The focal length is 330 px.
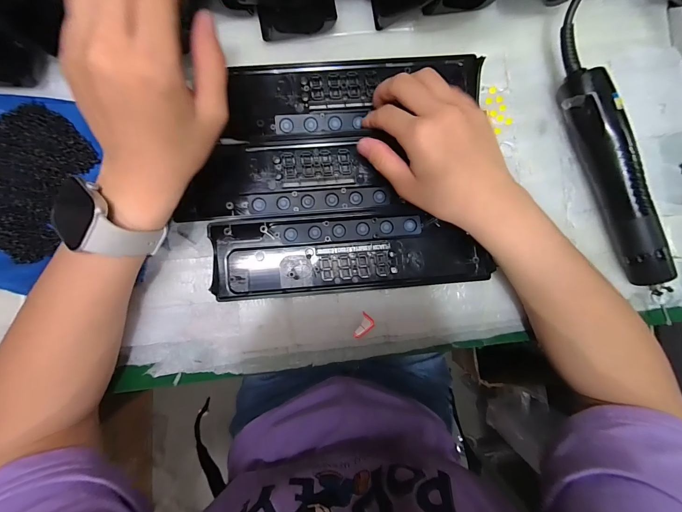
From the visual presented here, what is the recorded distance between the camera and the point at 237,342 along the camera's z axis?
0.988ft

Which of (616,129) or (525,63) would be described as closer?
(616,129)

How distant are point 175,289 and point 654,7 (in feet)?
1.746

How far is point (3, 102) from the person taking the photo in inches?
11.15

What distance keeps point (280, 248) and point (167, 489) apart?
1.176 m

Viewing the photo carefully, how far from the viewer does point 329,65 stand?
0.299m

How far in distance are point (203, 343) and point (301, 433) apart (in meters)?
0.177

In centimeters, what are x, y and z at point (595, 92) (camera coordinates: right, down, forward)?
(21.5, -13.8, 27.8)

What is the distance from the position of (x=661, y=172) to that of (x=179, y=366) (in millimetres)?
495

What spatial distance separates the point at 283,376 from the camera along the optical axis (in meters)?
0.464

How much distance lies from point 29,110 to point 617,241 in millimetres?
538

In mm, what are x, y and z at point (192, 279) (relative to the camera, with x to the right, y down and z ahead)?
(-134, 21, 296)

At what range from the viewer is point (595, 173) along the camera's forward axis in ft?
0.984

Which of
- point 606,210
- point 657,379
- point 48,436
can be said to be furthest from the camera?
point 606,210

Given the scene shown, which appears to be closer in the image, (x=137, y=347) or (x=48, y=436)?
(x=48, y=436)

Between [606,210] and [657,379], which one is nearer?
[657,379]

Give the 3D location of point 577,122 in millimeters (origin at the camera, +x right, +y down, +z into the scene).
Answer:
(212, -120, 295)

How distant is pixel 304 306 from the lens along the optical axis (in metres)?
0.301

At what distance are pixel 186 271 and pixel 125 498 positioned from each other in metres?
0.172

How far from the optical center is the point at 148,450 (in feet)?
3.436

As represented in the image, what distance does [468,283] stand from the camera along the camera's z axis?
1.005 feet

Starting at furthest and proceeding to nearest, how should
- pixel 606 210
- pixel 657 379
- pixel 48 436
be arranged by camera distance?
1. pixel 606 210
2. pixel 657 379
3. pixel 48 436

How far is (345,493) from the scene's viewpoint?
26.8 cm
